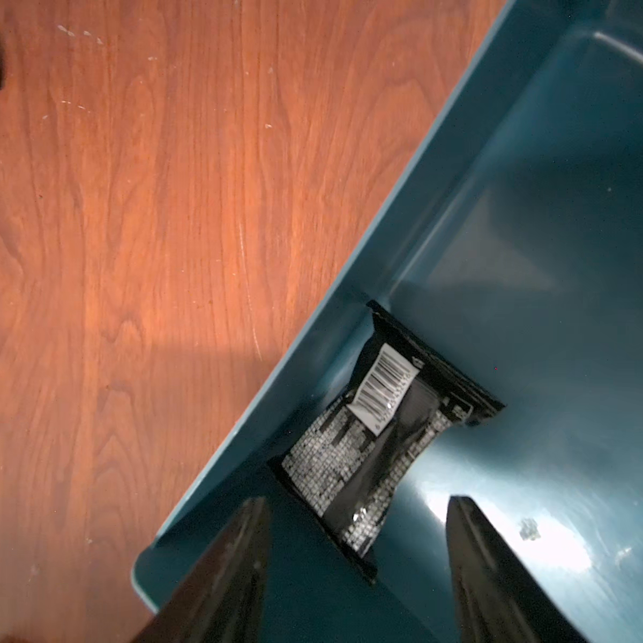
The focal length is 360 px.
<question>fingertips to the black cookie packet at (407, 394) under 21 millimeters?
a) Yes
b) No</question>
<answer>b)</answer>
